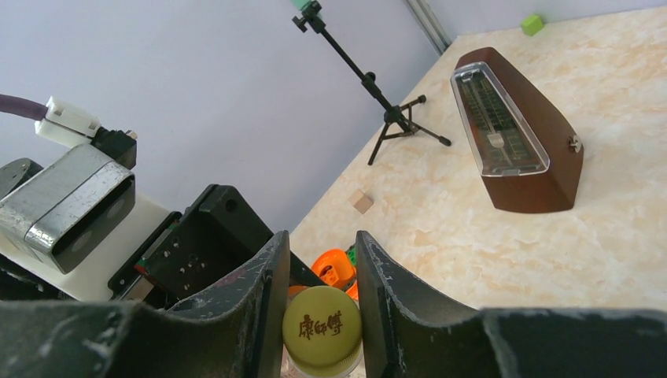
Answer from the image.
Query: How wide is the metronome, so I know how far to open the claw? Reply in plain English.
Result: The true width of the metronome is 10.5 centimetres.
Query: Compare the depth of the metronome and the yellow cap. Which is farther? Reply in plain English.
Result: Between the metronome and the yellow cap, the one lying at greater depth is the metronome.
